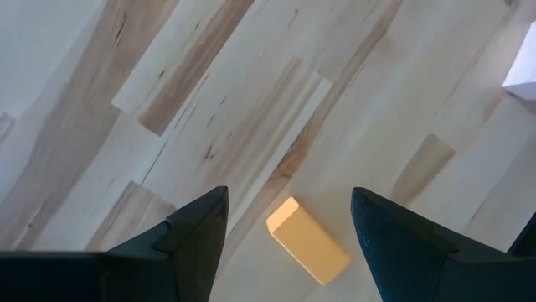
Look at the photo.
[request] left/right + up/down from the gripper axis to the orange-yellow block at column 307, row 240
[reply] Right by 1.7 centimetres and down by 7.0 centimetres
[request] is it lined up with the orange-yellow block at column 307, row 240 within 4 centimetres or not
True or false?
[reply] False
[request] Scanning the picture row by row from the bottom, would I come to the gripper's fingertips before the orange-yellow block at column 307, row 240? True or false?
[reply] False
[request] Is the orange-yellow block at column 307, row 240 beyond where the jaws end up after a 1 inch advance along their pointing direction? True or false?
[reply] True
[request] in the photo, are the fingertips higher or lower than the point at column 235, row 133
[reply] Lower
